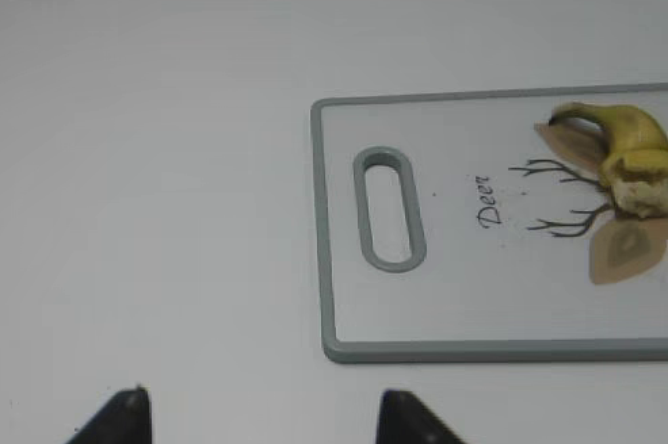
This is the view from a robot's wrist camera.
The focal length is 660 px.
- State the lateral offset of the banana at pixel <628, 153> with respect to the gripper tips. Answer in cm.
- Right: 23.4 centimetres
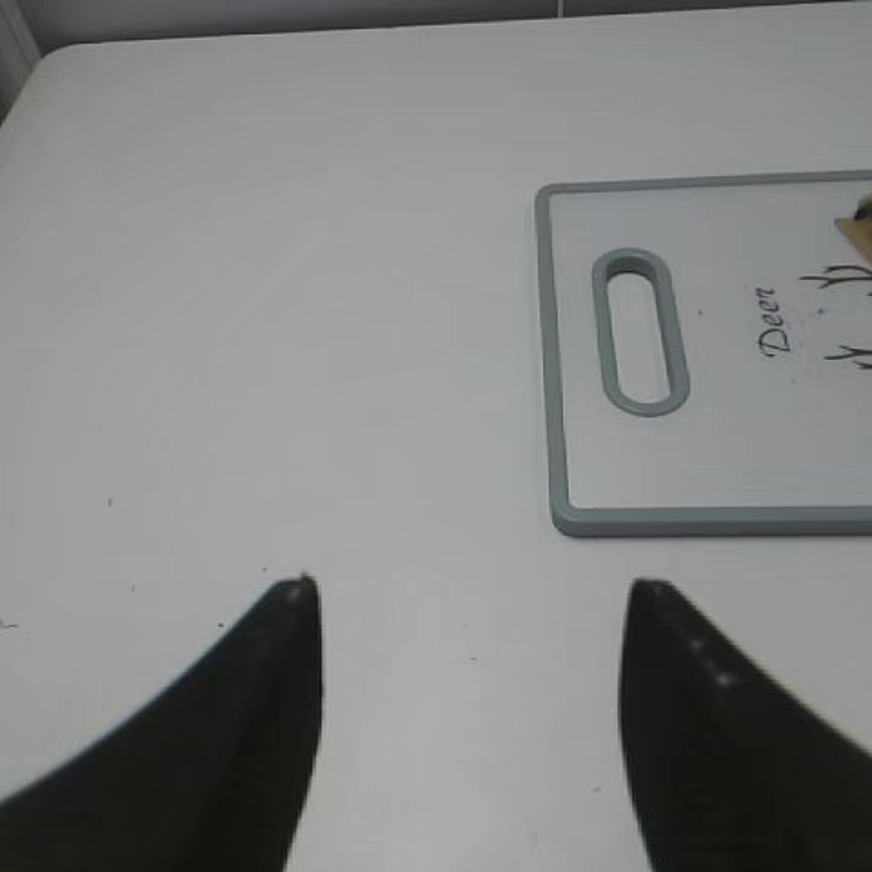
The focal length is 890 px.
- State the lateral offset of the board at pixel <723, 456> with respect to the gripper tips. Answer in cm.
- Right: 11.4 centimetres
